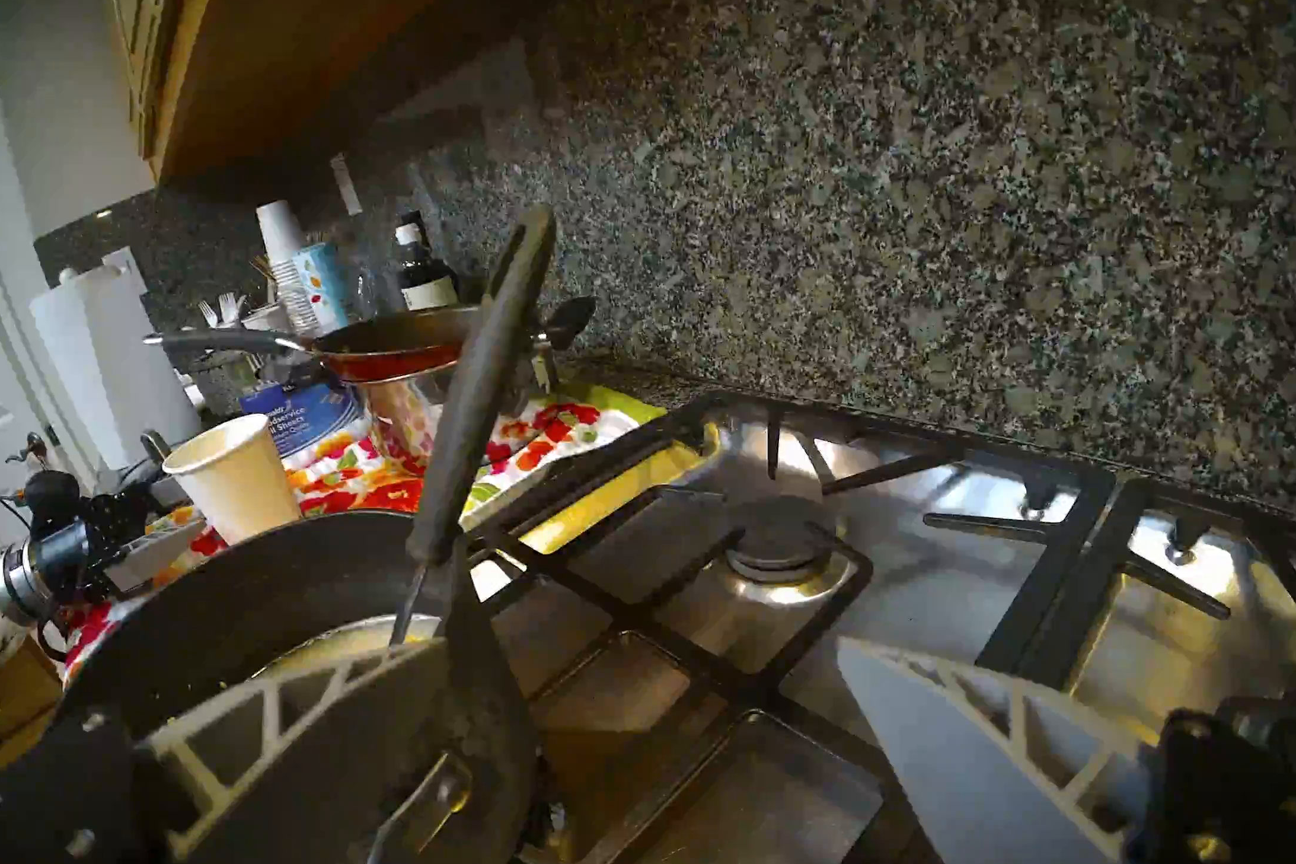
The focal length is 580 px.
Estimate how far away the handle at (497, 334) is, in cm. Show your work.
Real size ~ 12.4 cm
Opposite edges: (417, 562), (544, 204)
Apparent size = sqrt((544 - 417)**2 + (562 - 204)**2) = 380 px
Depth = focal length * real size / apparent size = 580 * 12.4 / 380 = 18.9 cm
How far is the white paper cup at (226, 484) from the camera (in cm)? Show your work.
Real size ~ 6.8 cm
Opposite edges: (191, 498), (281, 463)
Apparent size = sqrt((281 - 191)**2 + (498 - 463)**2) = 97 px
Depth = focal length * real size / apparent size = 580 * 6.8 / 97 = 40.7 cm
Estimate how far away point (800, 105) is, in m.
0.38
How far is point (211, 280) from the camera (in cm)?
124.8
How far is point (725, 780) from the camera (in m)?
0.22
